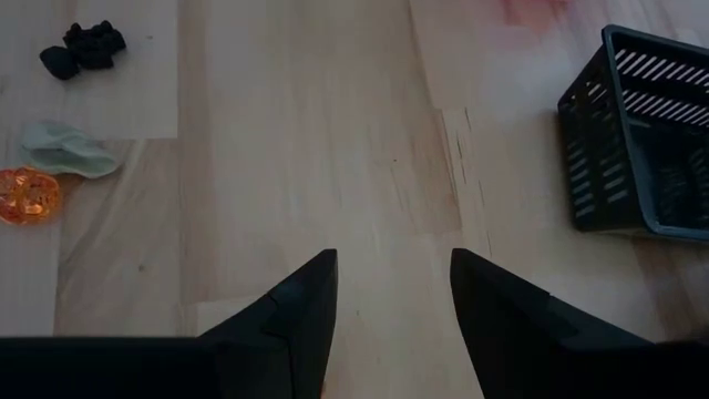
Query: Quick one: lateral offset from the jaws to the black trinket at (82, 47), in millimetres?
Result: Around 140 mm left.
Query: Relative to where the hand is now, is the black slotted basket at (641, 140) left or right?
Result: I'd say right.
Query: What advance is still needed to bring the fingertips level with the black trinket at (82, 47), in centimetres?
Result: 8.6 cm in the pointing direction.
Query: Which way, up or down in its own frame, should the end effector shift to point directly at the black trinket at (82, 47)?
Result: Go up.
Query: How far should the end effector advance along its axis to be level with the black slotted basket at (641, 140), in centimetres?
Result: Looks like 14.4 cm.
